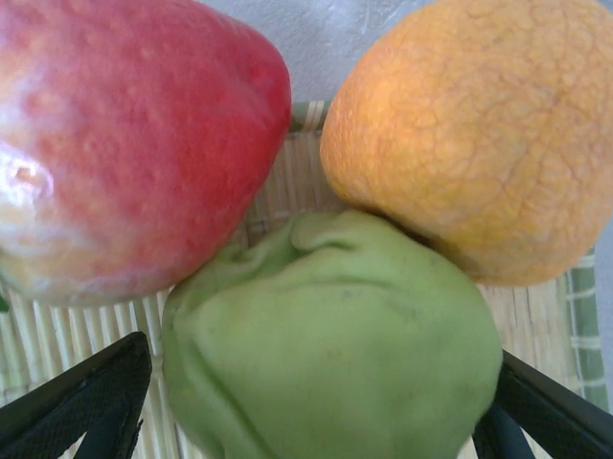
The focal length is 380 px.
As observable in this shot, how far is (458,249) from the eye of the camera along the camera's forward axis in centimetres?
6.9

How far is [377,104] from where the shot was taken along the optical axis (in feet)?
0.223

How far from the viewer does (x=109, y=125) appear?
0.052m

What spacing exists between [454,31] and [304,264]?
0.049 metres

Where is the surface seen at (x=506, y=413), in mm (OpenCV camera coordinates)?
(42, 39, 78)

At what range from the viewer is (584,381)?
0.438 feet

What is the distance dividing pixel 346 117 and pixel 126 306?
78mm

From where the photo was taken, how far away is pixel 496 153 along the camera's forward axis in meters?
0.062

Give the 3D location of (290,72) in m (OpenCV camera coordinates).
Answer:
(-0.004, -0.051, 0.123)

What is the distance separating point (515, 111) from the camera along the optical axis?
2.40 inches

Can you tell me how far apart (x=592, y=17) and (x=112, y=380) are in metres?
0.110

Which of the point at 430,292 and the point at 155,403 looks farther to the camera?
the point at 155,403

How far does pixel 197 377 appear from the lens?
6.3 cm

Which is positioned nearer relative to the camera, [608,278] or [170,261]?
[170,261]

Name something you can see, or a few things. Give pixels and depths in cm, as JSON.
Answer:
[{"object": "orange fruit", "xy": [469, 134], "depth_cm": 6.2}, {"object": "green fruit", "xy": [330, 335], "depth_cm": 6.0}, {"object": "red fruit", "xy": [125, 143], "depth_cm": 5.4}]

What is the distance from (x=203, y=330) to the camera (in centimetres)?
6.4

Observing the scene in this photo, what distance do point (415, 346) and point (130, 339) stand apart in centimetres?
6.3

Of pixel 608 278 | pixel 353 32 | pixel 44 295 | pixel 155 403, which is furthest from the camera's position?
pixel 608 278
